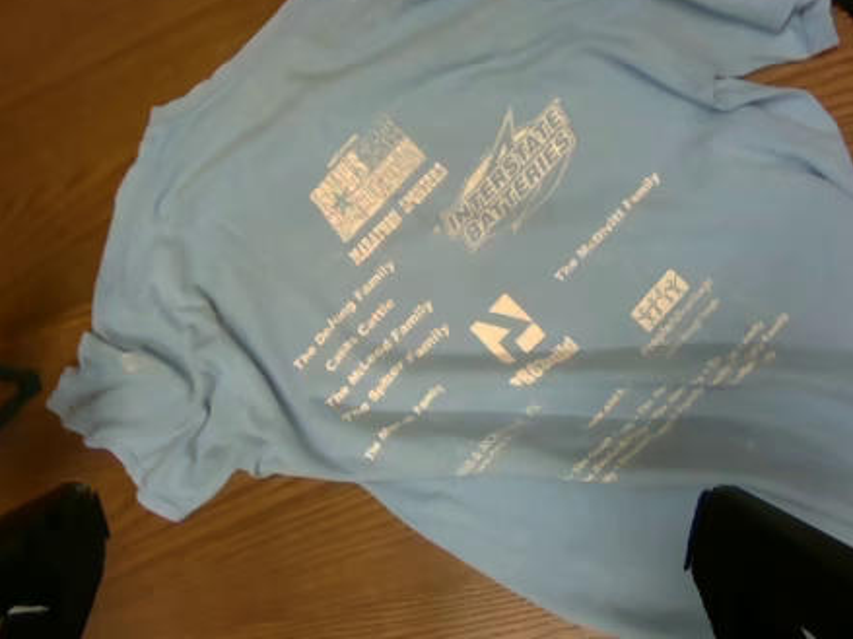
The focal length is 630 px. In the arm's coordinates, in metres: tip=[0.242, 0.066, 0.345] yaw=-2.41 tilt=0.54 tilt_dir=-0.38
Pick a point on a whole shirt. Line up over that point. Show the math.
Whole shirt: at (558, 270)
Going straight down, the gripper lands at: (530, 363)
Gap right in the image ≈ 0.020 m
Gap up in the image ≈ 0.064 m
Image right, in the arm's axes = (cos(yaw), sin(yaw)) = (cos(-2.41), sin(-2.41)) = (-0.744, -0.668)
Image up, in the arm's axes = (-sin(yaw), cos(yaw)) = (0.668, -0.744)
Move = gap right × image right + gap up × image up = 0.020 × (-0.744, -0.668) + 0.064 × (0.668, -0.744) = (0.028, -0.061) m
Goal = tip + move = (0.242, 0.066) + (0.028, -0.061) = (0.270, 0.005) m
Distance to move = √(0.028² + (-0.061)²) = 0.067 m
Lined up before the move (within 0.02 m)? 0.067 ≥ 0.02, so no
